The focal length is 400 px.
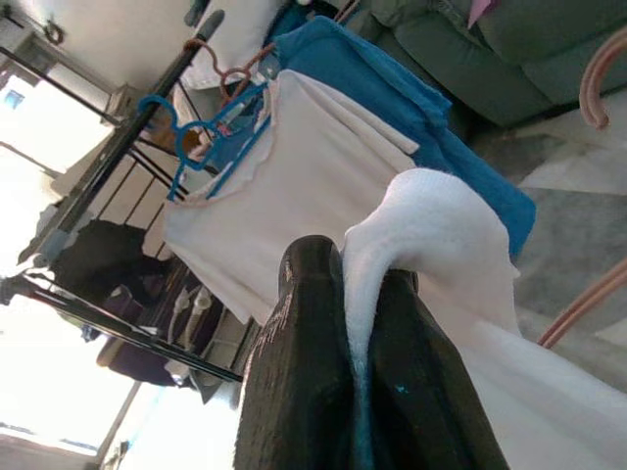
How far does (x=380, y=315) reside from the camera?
66mm

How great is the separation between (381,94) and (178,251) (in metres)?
0.46

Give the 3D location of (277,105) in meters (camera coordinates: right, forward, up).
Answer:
(-0.062, 0.630, 0.208)

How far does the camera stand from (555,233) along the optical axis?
88.5cm

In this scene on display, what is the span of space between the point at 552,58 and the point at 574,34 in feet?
0.22

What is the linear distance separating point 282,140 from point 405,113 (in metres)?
0.22

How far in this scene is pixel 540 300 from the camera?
2.751 feet

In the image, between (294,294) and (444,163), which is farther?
(444,163)

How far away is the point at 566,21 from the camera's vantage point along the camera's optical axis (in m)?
0.81

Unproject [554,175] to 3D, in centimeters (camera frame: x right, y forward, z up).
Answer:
(58.9, 96.4, 14.5)

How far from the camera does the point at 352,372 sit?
2.41 inches

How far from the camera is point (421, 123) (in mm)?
703

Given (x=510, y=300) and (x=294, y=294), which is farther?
(x=510, y=300)

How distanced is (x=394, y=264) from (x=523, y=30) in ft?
3.21

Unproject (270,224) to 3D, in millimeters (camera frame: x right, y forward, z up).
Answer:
(-83, 723, 18)

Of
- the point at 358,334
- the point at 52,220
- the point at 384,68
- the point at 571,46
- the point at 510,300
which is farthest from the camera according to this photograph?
the point at 571,46

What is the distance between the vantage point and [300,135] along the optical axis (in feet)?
2.17

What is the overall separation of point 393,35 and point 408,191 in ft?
3.55

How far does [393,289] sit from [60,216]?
23.75 inches

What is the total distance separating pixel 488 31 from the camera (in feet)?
2.81

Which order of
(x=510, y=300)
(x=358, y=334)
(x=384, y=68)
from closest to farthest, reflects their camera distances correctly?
(x=358, y=334) → (x=510, y=300) → (x=384, y=68)

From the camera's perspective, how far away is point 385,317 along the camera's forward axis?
0.214 ft
